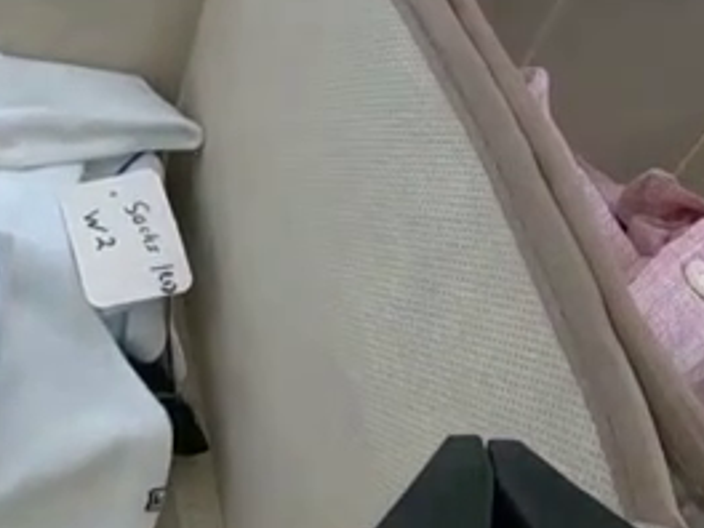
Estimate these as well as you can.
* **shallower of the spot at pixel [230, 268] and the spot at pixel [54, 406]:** spot at pixel [54, 406]
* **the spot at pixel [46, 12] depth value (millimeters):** 351
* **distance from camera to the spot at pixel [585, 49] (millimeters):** 446
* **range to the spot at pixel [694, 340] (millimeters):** 250
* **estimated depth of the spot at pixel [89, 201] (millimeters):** 314
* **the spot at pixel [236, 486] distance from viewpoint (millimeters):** 297
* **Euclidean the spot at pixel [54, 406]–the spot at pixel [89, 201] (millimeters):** 81
